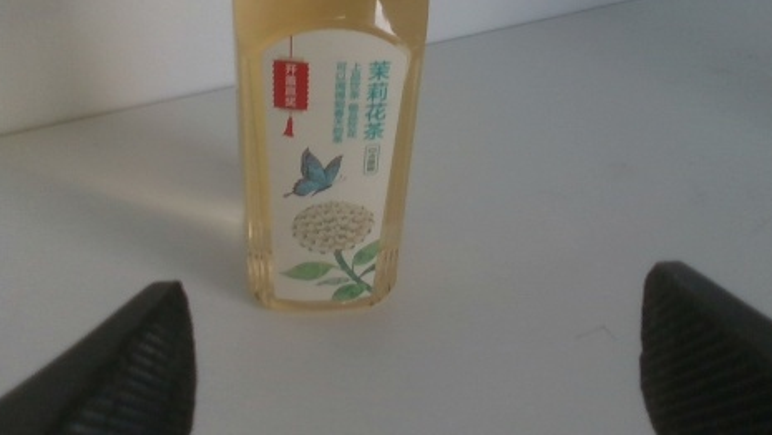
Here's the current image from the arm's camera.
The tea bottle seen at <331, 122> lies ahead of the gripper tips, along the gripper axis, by eleven centimetres.
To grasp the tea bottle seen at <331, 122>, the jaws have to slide left.
